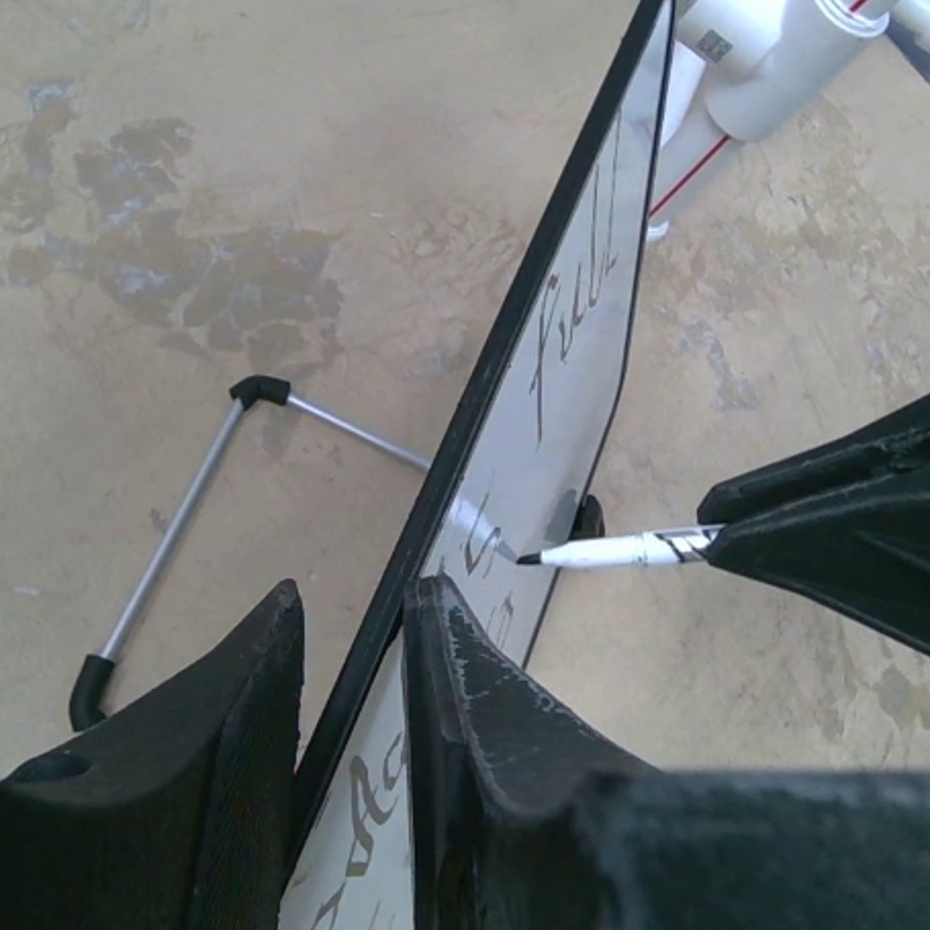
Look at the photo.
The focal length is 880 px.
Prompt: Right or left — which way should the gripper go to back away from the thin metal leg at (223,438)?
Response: Right

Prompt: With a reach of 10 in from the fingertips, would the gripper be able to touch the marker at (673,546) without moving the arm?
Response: Yes

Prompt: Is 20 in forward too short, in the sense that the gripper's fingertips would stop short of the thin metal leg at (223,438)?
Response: No

